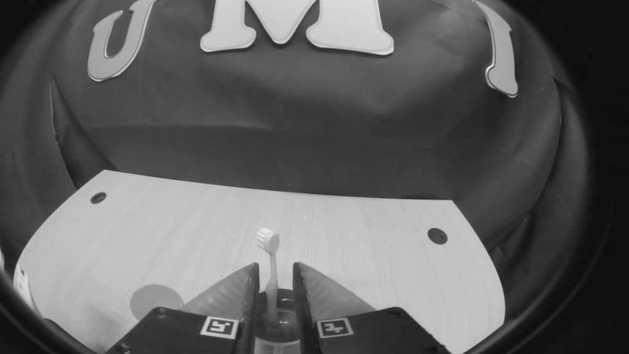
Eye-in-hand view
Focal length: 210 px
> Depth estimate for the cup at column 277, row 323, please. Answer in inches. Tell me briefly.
4.9 inches, roughly.
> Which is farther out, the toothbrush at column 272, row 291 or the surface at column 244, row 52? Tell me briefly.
The surface at column 244, row 52 is more distant.
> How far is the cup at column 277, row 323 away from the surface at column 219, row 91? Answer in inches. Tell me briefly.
The distance is about 16.4 inches.
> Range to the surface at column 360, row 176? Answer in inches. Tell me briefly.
Depth: 17.6 inches.
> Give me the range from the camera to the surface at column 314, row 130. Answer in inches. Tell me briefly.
That's 15.3 inches.
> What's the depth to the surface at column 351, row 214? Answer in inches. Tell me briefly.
It's about 15.4 inches away.
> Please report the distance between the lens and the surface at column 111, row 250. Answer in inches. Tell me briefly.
About 8.2 inches.
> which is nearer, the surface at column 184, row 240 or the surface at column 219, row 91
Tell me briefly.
The surface at column 184, row 240.
